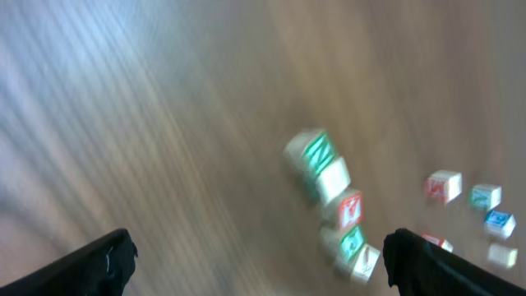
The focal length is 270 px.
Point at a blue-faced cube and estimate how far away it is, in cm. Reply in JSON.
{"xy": [499, 223], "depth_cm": 46.4}
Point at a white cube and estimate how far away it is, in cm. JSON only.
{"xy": [442, 186], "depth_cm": 35.8}
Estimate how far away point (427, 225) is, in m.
0.387
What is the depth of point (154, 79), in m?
0.193
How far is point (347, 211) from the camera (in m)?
0.259
